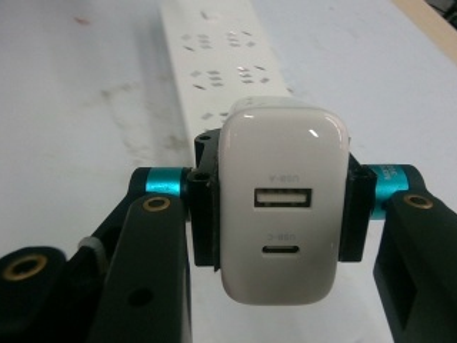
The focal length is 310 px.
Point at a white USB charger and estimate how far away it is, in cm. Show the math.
Location: (283, 205)
Endpoints: (219, 200), (343, 200)
Apparent span = 343 − 219 = 124 px
Real span ≈ 3.5 cm
Distance = focal length × real span / apparent span = 310 × 3.5 / 124 = 8.8 cm
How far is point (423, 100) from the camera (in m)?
0.31
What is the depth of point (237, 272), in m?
0.09
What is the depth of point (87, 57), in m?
0.27
